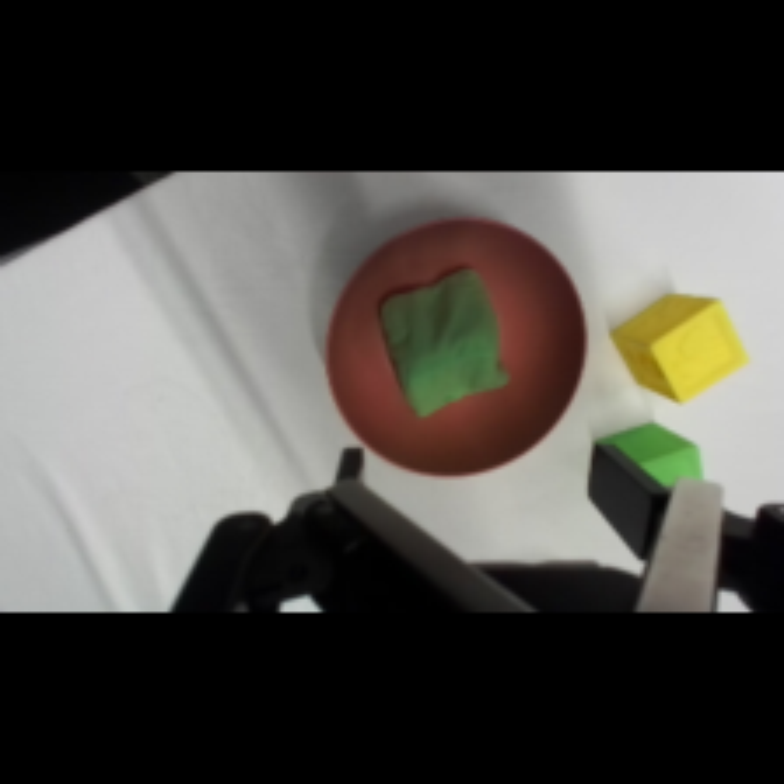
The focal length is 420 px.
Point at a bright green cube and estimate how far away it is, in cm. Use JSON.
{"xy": [659, 453], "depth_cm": 32.8}
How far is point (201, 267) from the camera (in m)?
0.31
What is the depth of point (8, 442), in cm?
34.4
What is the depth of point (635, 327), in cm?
32.8
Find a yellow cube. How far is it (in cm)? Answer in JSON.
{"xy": [680, 348], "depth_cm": 30.0}
